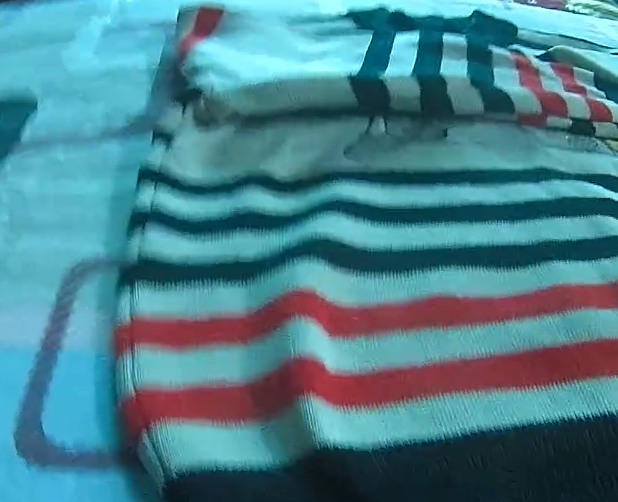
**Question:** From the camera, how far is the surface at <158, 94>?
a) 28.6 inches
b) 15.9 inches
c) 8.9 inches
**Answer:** b

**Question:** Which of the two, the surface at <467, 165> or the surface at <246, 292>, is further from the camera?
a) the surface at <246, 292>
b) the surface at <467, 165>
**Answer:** b

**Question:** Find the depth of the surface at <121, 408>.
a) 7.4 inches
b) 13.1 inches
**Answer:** a

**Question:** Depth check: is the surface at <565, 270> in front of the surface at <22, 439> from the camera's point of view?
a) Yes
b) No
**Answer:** b

